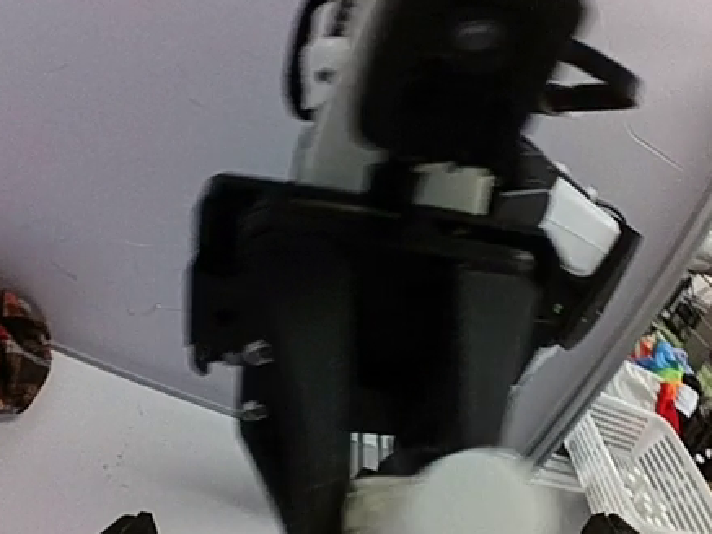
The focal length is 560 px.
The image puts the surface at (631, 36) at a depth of 534 millimeters.
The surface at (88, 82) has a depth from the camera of 569 millimeters.
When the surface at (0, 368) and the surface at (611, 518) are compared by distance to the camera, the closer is the surface at (611, 518).
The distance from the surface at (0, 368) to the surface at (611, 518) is 711 millimeters.
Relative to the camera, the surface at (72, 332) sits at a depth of 715 millimeters.
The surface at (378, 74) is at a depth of 94 millimeters.
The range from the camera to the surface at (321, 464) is 94 millimeters.
